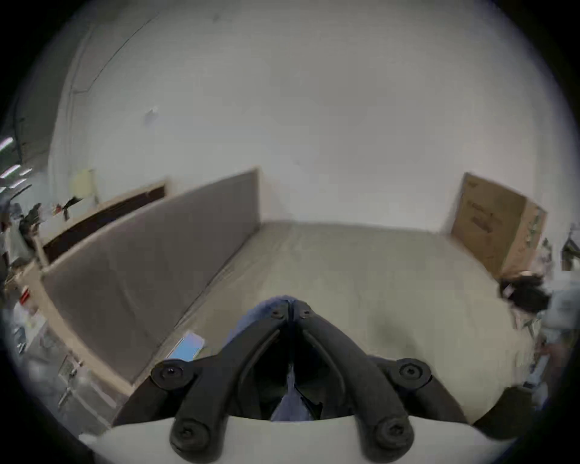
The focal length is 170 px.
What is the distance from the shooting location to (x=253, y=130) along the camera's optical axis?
98.1cm

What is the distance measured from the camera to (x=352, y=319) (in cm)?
47.5

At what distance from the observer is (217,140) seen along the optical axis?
104.6 centimetres

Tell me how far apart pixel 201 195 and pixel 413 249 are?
107.5cm

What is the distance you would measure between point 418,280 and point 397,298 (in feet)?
0.570

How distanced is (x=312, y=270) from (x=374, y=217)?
2.116ft

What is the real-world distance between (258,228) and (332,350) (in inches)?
42.81

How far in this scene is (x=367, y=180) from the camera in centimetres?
98.0

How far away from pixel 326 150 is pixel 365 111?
0.357 meters

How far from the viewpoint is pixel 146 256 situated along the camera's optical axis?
1.115 ft

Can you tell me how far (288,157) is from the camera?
102.3 cm

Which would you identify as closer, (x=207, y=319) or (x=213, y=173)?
(x=207, y=319)

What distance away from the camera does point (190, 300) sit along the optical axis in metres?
0.498

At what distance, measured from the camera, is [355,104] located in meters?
0.789

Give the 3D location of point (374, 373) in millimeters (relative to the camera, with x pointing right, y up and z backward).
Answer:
(30, -51, -43)

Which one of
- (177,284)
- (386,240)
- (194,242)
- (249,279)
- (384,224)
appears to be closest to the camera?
(177,284)

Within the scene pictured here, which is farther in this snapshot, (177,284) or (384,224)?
(384,224)

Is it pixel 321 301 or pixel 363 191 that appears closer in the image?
pixel 321 301

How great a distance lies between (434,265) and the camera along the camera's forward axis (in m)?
0.664

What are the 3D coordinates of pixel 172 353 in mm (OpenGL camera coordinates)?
(-344, -353, -342)

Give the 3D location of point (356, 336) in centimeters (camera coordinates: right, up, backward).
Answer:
(19.2, -30.1, -41.5)

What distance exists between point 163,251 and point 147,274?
0.083 m

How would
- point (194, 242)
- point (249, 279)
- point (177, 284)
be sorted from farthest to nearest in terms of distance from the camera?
point (249, 279) → point (194, 242) → point (177, 284)
